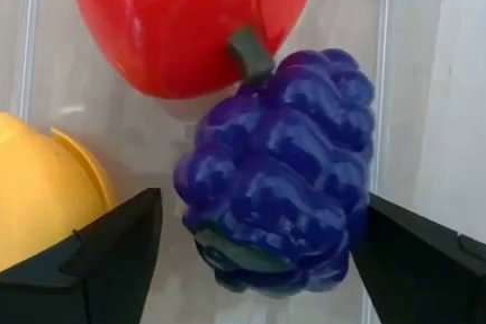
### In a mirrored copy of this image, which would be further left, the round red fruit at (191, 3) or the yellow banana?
the round red fruit

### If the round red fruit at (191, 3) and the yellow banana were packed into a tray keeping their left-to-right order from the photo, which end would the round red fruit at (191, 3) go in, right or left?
right

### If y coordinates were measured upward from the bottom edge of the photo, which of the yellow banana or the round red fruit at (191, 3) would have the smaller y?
the yellow banana

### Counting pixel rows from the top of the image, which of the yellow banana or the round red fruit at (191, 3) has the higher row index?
the yellow banana

